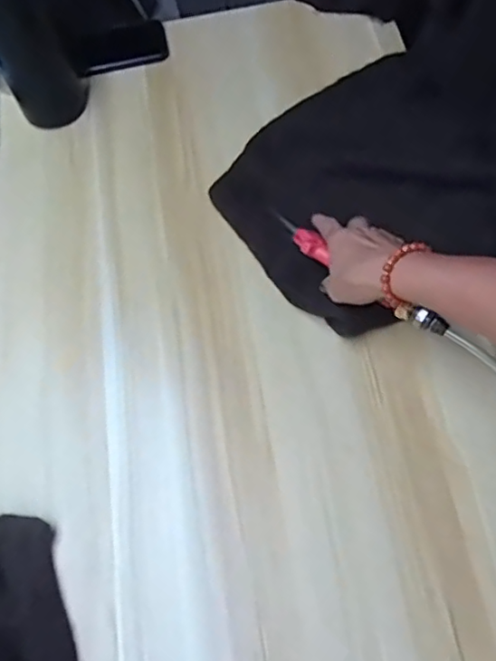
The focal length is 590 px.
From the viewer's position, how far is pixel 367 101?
67.3cm

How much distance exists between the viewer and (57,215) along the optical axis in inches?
27.82

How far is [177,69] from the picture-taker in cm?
79.1

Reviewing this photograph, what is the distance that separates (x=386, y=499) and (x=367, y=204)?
310 millimetres

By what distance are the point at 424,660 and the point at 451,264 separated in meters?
0.32

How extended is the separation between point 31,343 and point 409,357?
15.38 inches

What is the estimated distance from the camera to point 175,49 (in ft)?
2.63

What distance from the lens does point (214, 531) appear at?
0.52 meters

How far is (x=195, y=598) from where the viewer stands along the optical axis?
1.613 feet

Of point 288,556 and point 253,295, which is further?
point 253,295

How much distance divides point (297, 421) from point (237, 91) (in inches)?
17.56

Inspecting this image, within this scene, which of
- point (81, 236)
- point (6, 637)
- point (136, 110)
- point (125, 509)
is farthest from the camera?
point (136, 110)

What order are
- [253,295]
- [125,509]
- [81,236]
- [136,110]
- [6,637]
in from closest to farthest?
[6,637] → [125,509] → [253,295] → [81,236] → [136,110]

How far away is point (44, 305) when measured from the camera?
25.37 inches

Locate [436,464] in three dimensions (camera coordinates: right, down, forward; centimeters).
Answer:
(17.2, 12.3, 53.2)

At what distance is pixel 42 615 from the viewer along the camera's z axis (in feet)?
1.59

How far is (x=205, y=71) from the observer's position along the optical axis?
78.3cm

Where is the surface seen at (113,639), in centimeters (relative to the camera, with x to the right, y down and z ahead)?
(-11.3, 26.1, 48.1)

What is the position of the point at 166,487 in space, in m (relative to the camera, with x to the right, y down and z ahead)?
(-0.077, 0.148, 0.543)

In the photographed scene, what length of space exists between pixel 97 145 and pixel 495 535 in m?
0.62

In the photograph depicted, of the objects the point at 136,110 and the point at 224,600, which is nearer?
the point at 224,600

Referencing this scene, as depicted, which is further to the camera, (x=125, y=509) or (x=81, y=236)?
(x=81, y=236)

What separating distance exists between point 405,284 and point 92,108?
0.51 meters
